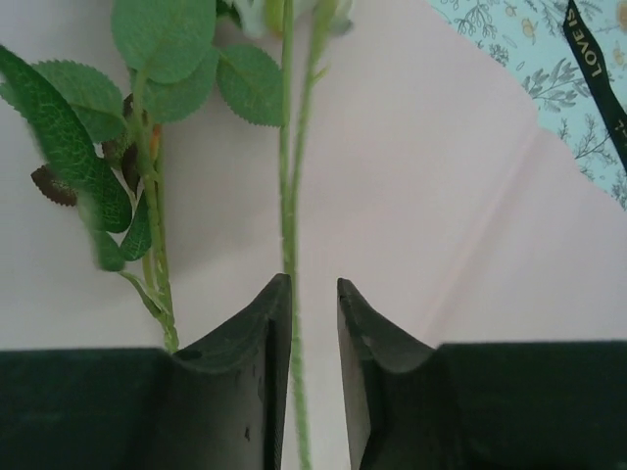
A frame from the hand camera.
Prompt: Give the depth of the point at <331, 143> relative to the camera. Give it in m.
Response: 0.214 m.

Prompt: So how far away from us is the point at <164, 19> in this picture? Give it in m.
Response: 0.139 m.

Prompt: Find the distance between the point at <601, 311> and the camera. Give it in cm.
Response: 27.9 cm.

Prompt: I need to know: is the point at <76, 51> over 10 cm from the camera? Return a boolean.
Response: True

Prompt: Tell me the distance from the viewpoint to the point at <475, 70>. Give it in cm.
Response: 25.5 cm.

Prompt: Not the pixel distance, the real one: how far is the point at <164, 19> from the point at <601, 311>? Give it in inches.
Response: 13.0 in.

